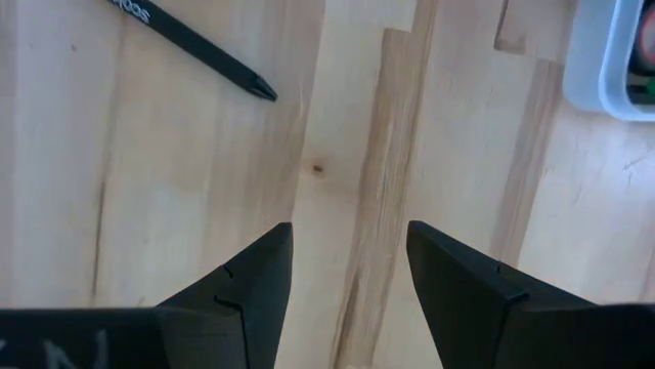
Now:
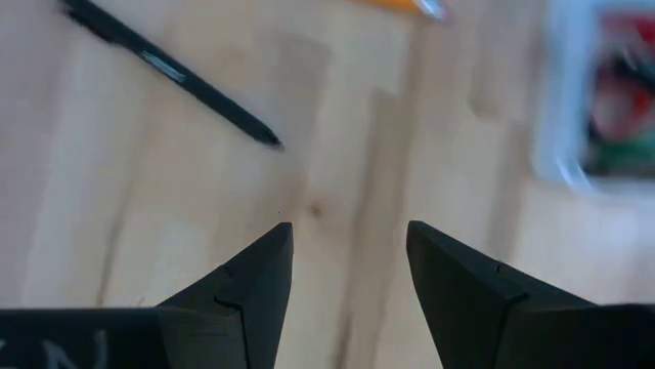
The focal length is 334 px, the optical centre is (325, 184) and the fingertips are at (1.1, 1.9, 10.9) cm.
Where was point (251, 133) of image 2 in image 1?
[241, 84]
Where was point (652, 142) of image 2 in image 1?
out of view
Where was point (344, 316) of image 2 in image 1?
[350, 278]
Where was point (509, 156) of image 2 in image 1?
[538, 93]
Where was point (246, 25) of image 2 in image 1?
out of view
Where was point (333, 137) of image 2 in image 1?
[334, 86]
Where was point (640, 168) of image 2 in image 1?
out of view
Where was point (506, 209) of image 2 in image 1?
[530, 152]
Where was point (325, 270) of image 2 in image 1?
[330, 230]
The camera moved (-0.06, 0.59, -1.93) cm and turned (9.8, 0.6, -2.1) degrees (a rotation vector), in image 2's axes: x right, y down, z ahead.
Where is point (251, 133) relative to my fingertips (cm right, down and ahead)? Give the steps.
In image 1: (241, 84)
Lens distortion: small
Corrected for the turn = (241, 84) rotated by (-9.8, -0.6, 2.1) degrees = (243, 141)
Parallax in x = 243 - 251 = -8 px, too small to triangulate
Depth ~ 18.0 cm
Right of the camera = (x - centre x) * depth / focal length = (251 - 325) * 18.0 / 334 = -4.0 cm
Down from the camera = (y - centre y) * depth / focal length = (133 - 184) * 18.0 / 334 = -2.7 cm
Offset = (right, down, depth) - fingertips = (-4.0, -2.7, 18.0) - (1.1, 1.9, 10.9) = (-5.1, -4.6, 7.1) cm
Between the fingers? no
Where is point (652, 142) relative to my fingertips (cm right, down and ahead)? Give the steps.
In image 1: out of view, so can't triangulate
Depth ~ 18.6 cm
Right of the camera ~ 18.5 cm
Down from the camera ~ -2.4 cm
Offset = (right, down, depth) - fingertips = (18.5, -2.4, 18.6) - (1.1, 1.9, 10.9) = (17.4, -4.3, 7.7) cm
Between the fingers? no
